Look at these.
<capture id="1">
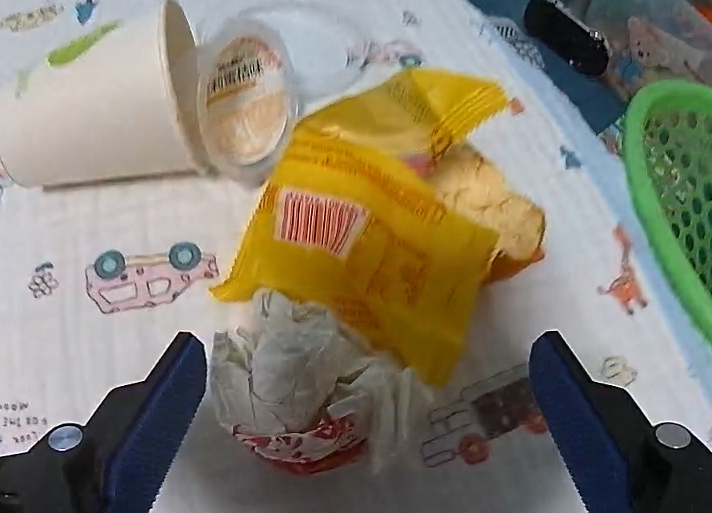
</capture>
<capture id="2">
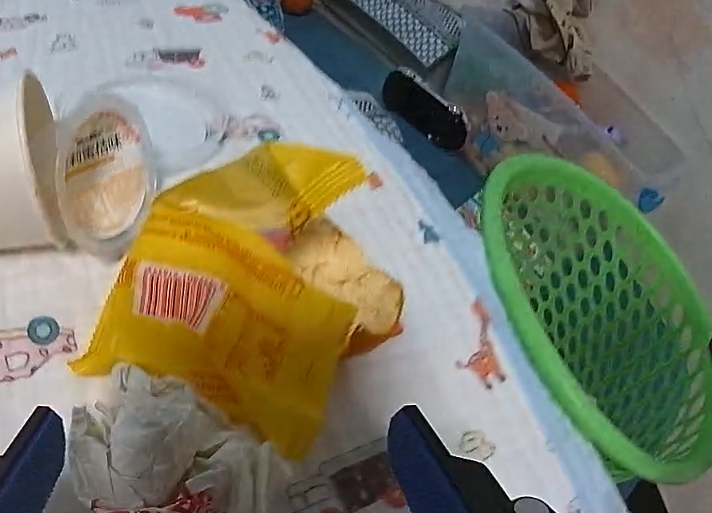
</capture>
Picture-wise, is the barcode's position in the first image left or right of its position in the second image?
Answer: right
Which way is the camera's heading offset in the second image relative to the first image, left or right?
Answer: right
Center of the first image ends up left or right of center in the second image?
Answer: left
